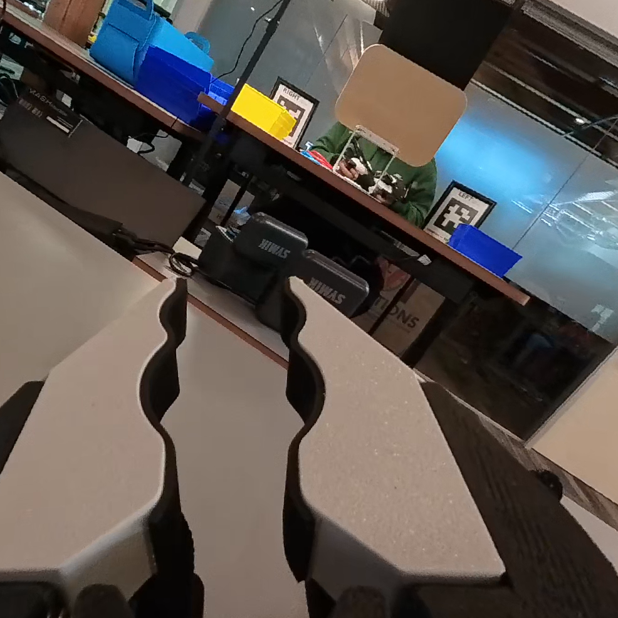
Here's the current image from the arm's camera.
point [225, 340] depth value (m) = 0.41
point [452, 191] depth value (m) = 2.58
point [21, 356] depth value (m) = 0.23
